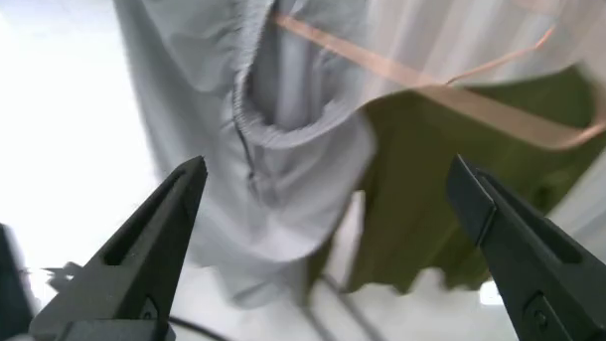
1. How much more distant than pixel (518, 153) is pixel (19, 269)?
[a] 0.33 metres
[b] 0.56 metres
b
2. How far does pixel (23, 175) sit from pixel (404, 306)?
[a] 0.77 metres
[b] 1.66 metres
b
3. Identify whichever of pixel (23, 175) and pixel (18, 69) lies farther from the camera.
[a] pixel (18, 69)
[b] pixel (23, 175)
a
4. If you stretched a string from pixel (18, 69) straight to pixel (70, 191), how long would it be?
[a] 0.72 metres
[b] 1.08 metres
b
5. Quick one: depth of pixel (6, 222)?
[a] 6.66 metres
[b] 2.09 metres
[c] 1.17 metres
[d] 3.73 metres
c
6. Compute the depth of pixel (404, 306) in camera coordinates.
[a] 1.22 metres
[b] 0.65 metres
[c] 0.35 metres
a
